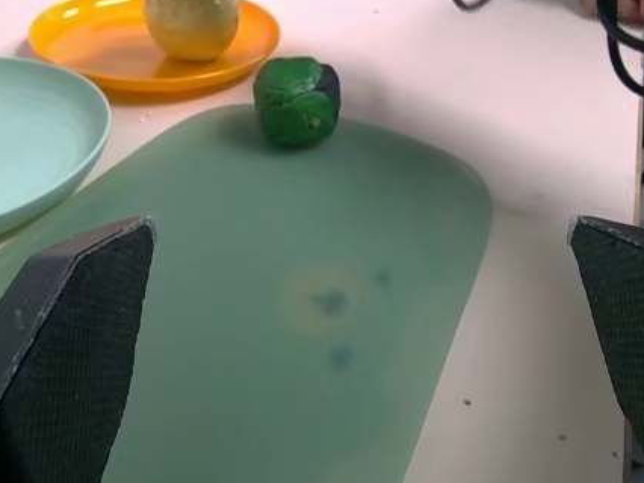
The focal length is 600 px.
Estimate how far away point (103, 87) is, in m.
0.42
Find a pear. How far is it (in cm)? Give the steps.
Pixel: (191, 5)
Opposite edges: (144, 4), (239, 4)
Size in pixels = 239 − 144 = 95 px
Physical size ≈ 6.9 cm
Depth = focal length × physical size ÷ size in pixels = 600 × 6.9 ÷ 95 = 43.6 cm
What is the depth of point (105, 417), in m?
0.08
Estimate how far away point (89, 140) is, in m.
0.36
